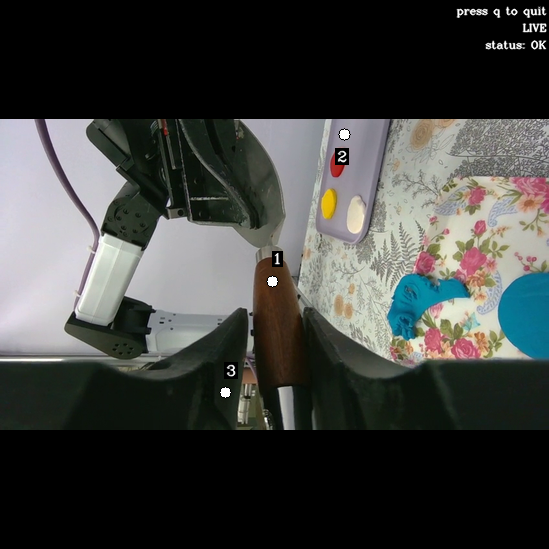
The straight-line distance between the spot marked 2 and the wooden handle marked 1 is 50.7 centimeters.
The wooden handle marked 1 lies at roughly 14.8 centimeters from the camera.
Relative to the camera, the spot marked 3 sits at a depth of 8.6 centimeters.
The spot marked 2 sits 54.8 centimeters from the camera.
